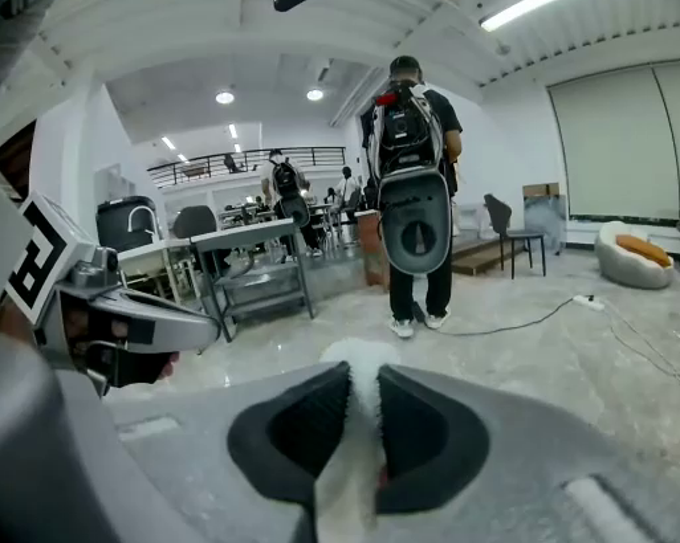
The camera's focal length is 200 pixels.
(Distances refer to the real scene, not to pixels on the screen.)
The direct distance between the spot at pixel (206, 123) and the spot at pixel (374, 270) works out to 8.34 metres.
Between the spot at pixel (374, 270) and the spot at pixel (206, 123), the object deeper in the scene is the spot at pixel (206, 123).
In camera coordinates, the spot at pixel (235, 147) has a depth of 6.50 metres.
